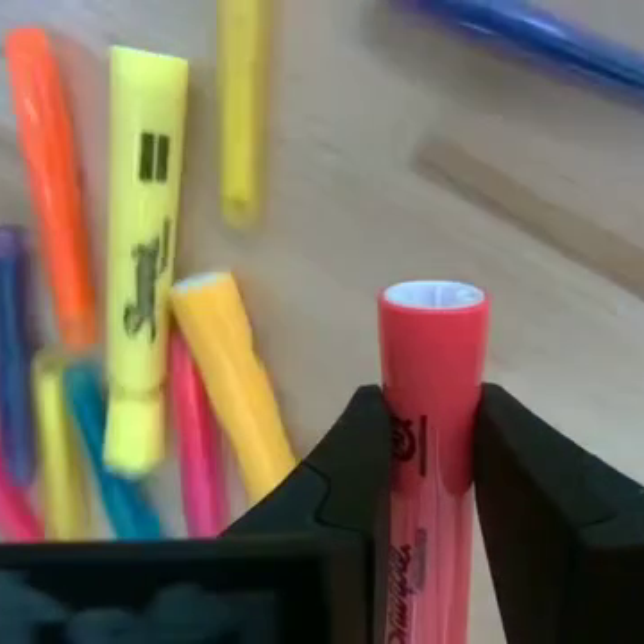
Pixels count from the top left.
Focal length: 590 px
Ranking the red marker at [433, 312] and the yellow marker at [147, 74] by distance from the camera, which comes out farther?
Of the pair the red marker at [433, 312] and the yellow marker at [147, 74], the one farther out is the yellow marker.
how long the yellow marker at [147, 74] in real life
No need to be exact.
The longest side of the yellow marker at [147, 74] is approximately 119 millimetres.
